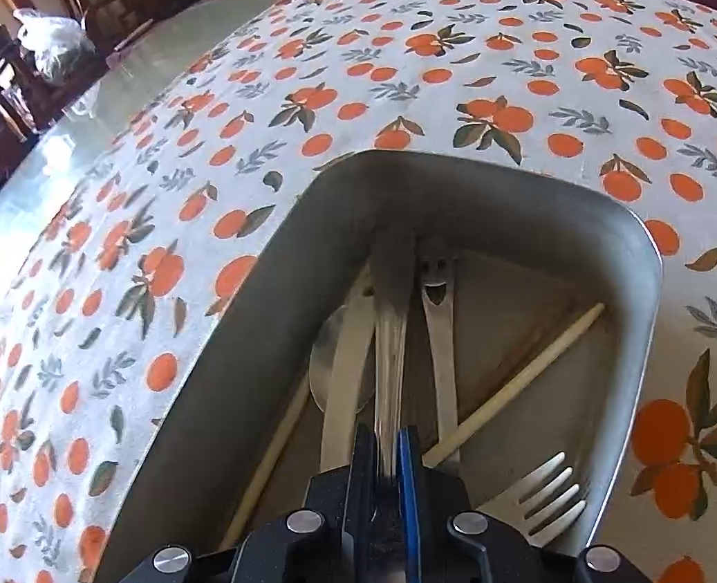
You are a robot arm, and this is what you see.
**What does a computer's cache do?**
It keeps frequently used data close at hand so it can be accessed faster.

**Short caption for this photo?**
Gripper over a cutlery tray

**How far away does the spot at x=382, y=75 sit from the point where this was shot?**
approximately 0.290 meters

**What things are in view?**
A metal tray holding a fork, a spoon, sticks and other utensils, a fruit-patterned tablecloth, a black gripper and a pale plastic bag.

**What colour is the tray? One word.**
Grey

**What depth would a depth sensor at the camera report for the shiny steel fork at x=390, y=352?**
approximately 0.142 meters

